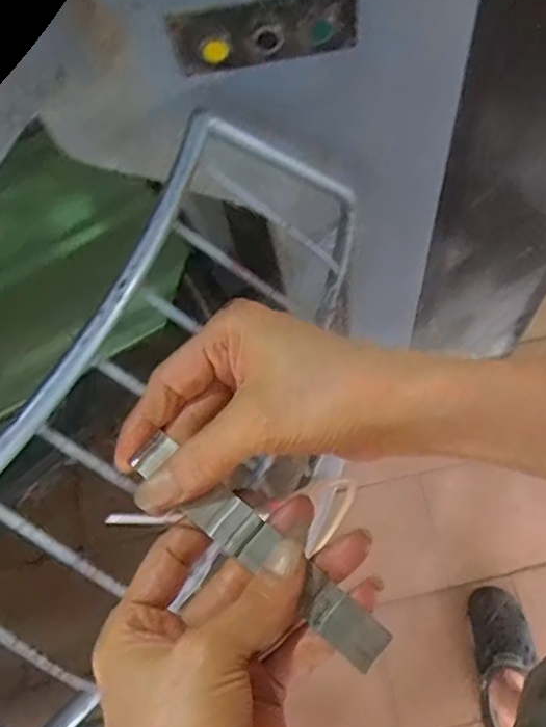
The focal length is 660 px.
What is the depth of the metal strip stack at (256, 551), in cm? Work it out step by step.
Opposite edges: (144, 450), (381, 653)
Actual size ≈ 14.0 cm
Apparent size = √((381 − 144)² + (653 − 450)²) = 312 px
Depth = focal length × actual size ÷ apparent size = 660 × 14.0 ÷ 312 = 29.6 cm
